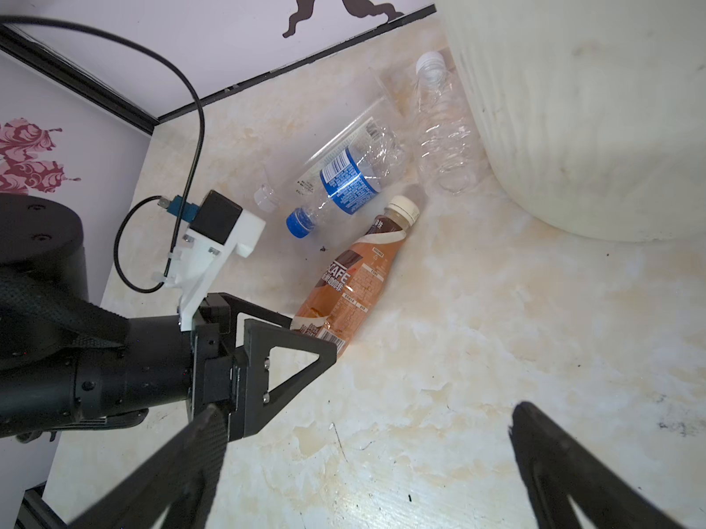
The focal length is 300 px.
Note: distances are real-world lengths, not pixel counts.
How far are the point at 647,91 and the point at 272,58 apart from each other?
0.571 meters

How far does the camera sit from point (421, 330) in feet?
0.931

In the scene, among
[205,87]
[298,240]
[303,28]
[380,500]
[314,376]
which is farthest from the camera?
[205,87]

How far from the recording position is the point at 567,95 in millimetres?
106

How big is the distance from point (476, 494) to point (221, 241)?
0.264 metres

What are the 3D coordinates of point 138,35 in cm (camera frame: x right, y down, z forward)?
(-37.2, -37.5, 51.9)

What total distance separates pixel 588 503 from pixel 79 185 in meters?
0.873

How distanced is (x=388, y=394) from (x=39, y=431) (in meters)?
0.241

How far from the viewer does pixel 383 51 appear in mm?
390

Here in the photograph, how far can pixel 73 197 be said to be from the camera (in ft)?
2.085

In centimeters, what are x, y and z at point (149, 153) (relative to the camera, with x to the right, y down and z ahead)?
(-44.9, -23.2, 67.3)

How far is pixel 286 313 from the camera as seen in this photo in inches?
14.73

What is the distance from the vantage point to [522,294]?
246mm

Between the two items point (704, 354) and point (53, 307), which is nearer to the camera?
point (53, 307)

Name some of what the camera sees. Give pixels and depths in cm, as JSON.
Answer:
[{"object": "white cap", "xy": [431, 60], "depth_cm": 31.2}]

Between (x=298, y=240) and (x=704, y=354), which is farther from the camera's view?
(x=298, y=240)

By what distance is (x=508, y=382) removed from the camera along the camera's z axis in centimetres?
23.8

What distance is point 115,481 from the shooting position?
0.466 meters
